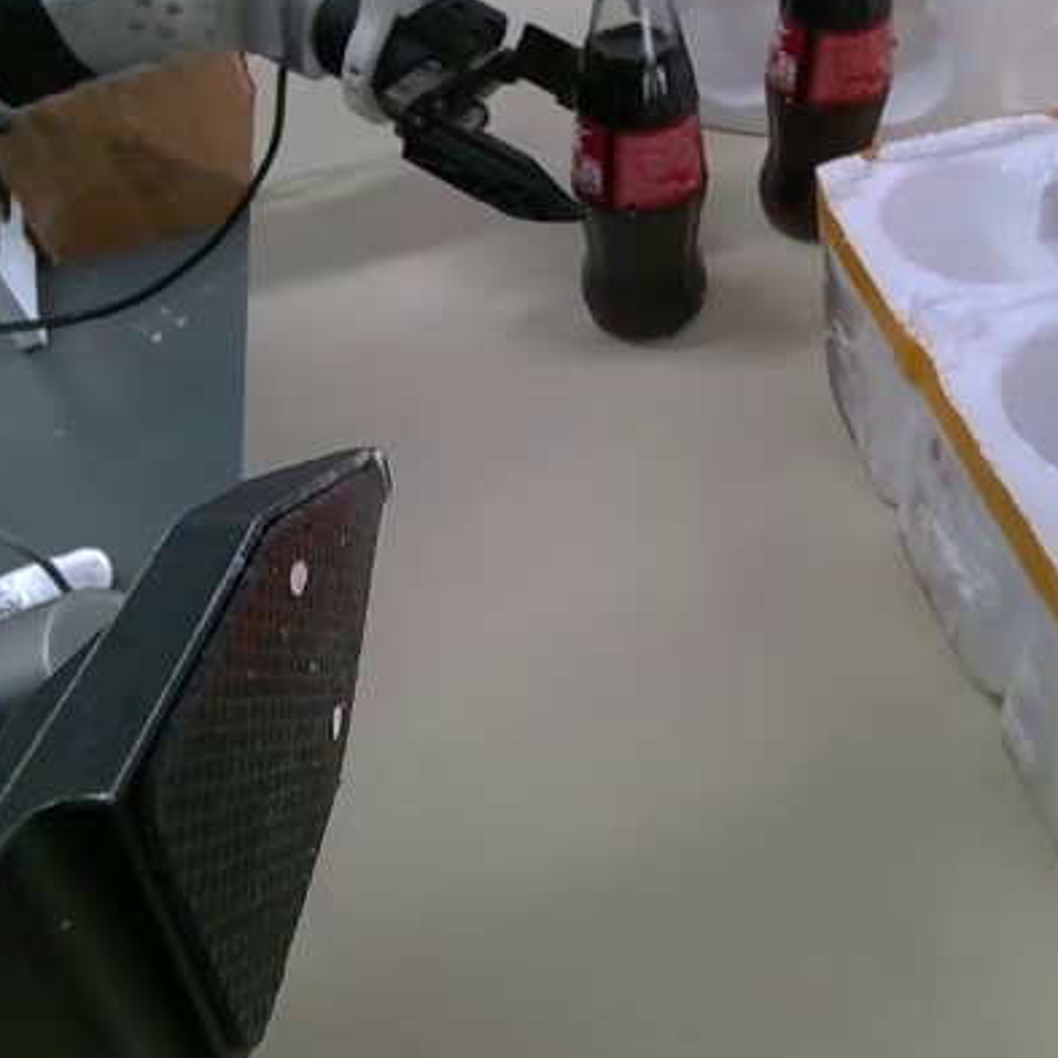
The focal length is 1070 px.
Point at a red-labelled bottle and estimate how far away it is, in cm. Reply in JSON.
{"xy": [833, 47], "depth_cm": 43.0}
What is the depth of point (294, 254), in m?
0.55
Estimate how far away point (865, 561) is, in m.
0.40
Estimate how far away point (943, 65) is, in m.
0.50
